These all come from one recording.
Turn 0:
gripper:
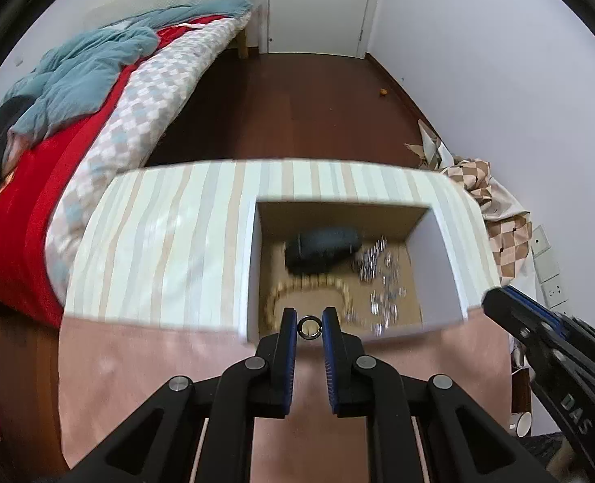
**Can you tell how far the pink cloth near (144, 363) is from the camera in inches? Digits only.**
7

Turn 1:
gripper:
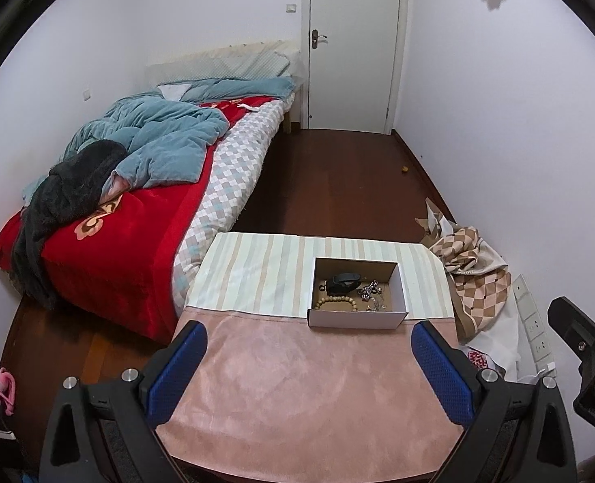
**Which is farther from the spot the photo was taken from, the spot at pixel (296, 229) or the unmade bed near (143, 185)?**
spot at pixel (296, 229)

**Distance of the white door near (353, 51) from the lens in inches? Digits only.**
66

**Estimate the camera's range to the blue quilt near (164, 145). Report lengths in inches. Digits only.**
29

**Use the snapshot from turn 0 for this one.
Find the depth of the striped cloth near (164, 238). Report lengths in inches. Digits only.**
10

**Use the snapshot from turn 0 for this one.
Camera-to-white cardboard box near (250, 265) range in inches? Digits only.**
7

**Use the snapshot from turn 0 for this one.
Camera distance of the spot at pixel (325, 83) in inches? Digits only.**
53

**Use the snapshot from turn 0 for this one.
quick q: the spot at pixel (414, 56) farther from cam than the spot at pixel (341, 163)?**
Yes

